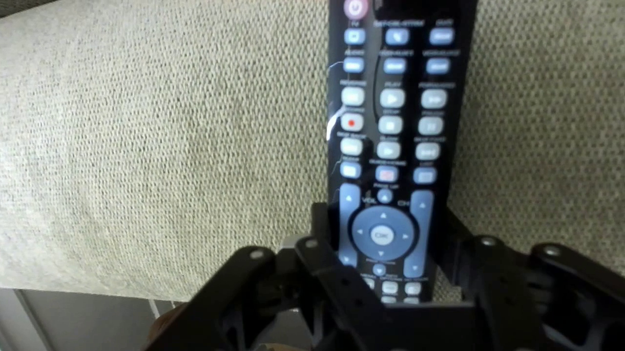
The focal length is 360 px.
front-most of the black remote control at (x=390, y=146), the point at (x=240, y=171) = black remote control at (x=390, y=146)
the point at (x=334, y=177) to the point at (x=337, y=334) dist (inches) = 2.8
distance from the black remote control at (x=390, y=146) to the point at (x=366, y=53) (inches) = 1.4
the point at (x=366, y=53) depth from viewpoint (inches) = 5.0
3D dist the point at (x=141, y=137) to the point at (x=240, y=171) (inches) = 2.7
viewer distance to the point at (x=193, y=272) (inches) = 9.6
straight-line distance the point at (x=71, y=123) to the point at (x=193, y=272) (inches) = 4.9
